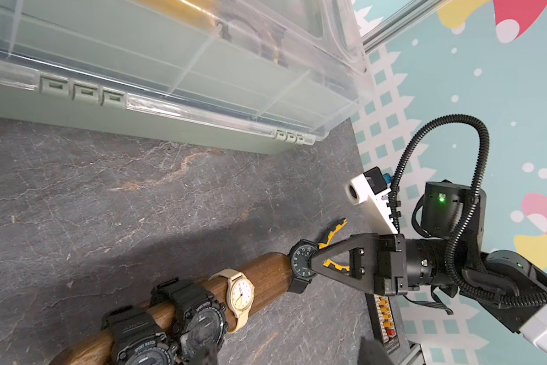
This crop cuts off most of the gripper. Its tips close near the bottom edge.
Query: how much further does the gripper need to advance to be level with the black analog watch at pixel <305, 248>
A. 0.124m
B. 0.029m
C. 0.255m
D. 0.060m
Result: C
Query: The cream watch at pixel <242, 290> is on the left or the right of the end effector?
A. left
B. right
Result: A
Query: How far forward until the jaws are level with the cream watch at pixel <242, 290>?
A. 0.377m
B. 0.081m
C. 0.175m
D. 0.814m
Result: C
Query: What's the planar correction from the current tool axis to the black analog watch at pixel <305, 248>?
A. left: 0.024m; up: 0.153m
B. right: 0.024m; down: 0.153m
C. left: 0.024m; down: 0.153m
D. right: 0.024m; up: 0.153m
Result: B
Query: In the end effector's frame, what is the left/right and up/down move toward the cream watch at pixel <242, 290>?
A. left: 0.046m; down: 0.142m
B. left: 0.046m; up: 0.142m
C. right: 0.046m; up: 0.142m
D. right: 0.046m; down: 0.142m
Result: A
